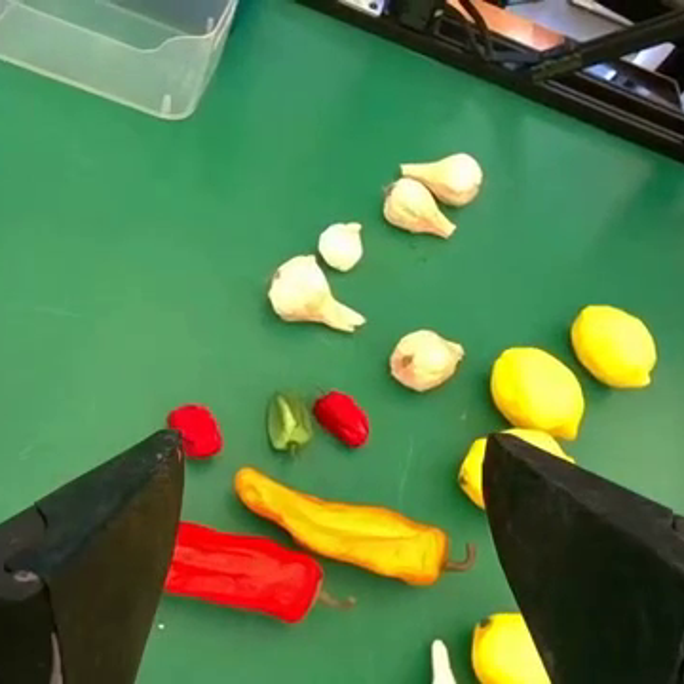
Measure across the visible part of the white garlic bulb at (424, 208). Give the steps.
Physical size: about 5.2 cm
Endpoints: (386, 196), (446, 216)
Size in pixels = sqrt((446 - 386)^2 + (216 - 196)^2) = 63 px
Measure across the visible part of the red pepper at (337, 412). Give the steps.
Physical size: about 3.9 cm
Endpoints: (323, 395), (363, 443)
Size in pixels = sqrt((363 - 323)^2 + (443 - 395)^2) = 62 px
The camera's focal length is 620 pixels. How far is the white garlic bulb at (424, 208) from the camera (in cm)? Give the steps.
Depth = focal length * physical size / size in pixels = 620 * 5.2 / 63 = 51.2 cm
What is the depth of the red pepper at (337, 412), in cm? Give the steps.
Depth = focal length * physical size / size in pixels = 620 * 3.9 / 62 = 39.0 cm
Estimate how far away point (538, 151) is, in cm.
62.6
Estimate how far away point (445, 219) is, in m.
0.504
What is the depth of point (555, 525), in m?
0.085
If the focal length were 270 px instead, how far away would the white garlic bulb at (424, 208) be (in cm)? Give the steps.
Depth = focal length * physical size / size in pixels = 270 * 5.2 / 63 = 22.3 cm
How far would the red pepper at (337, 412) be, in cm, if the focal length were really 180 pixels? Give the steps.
Depth = focal length * physical size / size in pixels = 180 * 3.9 / 62 = 11.3 cm
